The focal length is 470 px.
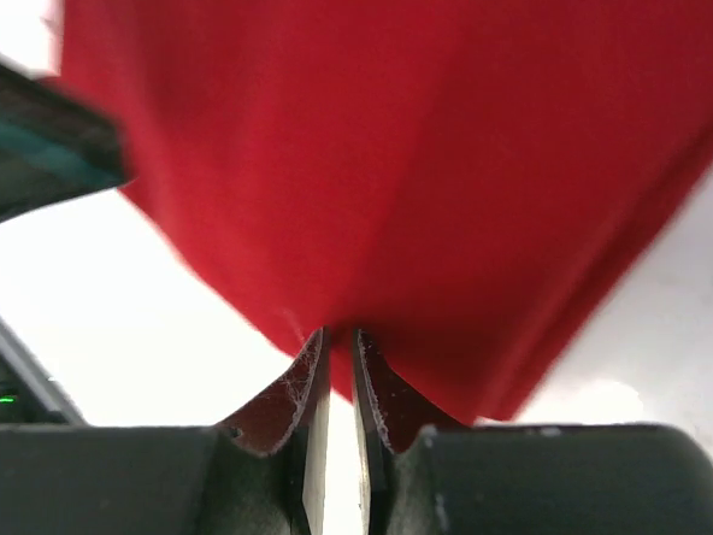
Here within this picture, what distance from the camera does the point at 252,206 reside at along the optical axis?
178 millimetres

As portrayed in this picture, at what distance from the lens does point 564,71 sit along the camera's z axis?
114 mm

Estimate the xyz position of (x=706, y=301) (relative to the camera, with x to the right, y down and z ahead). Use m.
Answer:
(0.087, 0.009, 0.118)

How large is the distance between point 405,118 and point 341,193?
0.108ft

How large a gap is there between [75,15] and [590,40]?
0.697ft

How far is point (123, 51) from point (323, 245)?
0.122m

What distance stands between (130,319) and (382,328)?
19.2 cm

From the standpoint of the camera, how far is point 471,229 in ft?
0.449

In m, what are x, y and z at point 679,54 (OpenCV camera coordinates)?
(0.070, -0.046, 0.103)

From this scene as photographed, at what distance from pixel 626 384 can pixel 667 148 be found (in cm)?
6.5

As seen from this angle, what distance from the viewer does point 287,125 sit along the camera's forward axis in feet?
0.524

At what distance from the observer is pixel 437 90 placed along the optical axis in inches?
5.11

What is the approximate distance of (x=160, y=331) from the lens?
268 millimetres

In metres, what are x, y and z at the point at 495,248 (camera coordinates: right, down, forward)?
(0.039, -0.005, 0.135)

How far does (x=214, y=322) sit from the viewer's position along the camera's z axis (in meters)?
0.235

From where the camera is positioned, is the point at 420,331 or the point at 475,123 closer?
the point at 475,123

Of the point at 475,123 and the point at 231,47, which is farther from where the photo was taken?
the point at 231,47

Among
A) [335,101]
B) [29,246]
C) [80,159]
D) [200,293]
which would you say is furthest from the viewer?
[29,246]

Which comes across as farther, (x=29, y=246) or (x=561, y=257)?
(x=29, y=246)

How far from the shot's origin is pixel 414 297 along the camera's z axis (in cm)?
15.2

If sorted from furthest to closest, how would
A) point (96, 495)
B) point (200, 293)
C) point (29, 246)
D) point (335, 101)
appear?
point (29, 246), point (200, 293), point (335, 101), point (96, 495)

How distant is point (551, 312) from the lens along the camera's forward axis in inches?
5.25

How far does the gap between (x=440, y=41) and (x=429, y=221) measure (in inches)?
1.93
